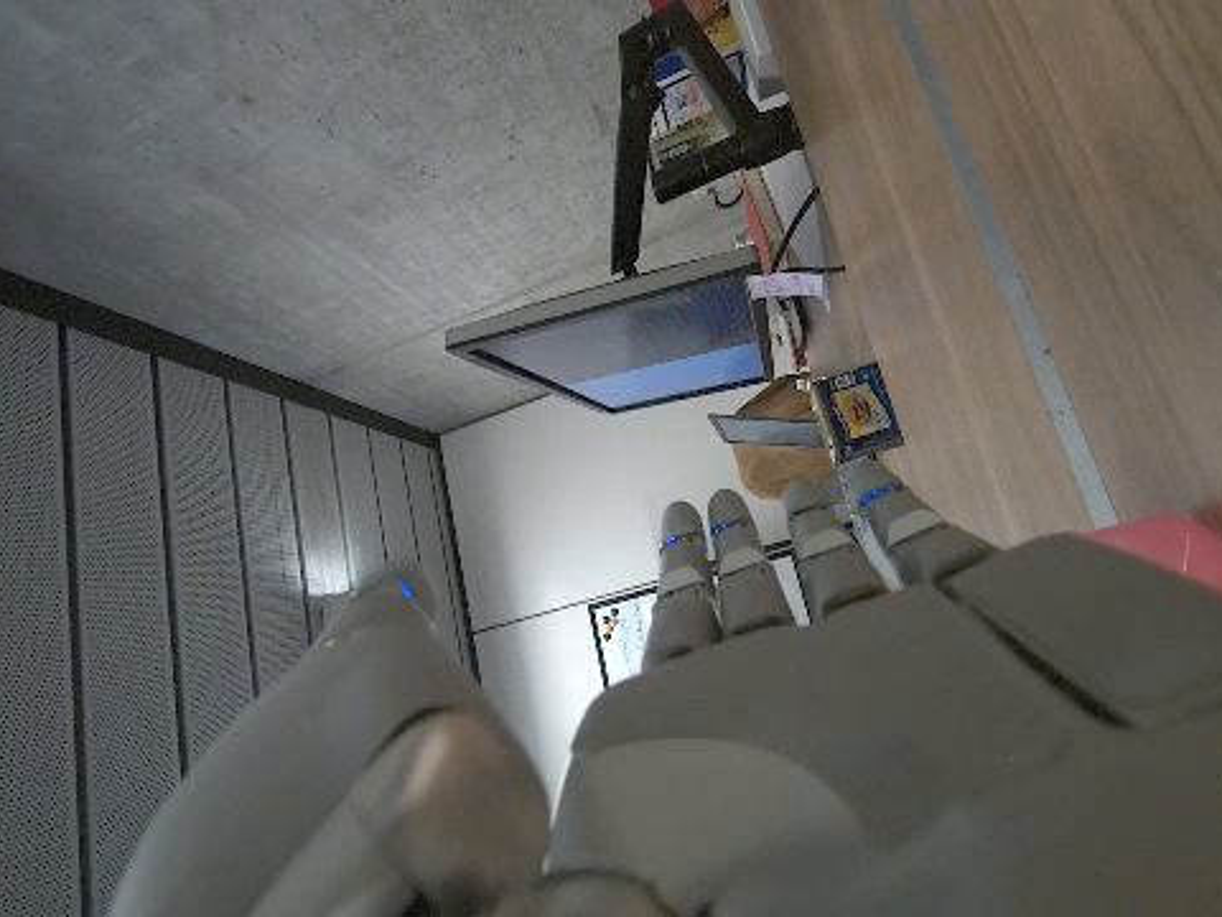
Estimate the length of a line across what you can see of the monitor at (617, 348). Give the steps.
True span: about 35.0 cm
Opposite edges: (511, 375), (765, 311)
Span in the image = sqrt((765 - 511)^2 + (375 - 311)^2) = 262 px
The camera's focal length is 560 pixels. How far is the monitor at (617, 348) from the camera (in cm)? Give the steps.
Depth = focal length * true span / span in the image = 560 * 35.0 / 262 = 74.8 cm
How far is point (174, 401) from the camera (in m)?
1.483
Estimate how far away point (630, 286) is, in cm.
60.5
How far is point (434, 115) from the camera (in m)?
1.110
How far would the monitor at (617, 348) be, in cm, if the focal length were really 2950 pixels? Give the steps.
Depth = focal length * true span / span in the image = 2950 * 35.0 / 262 = 394.1 cm
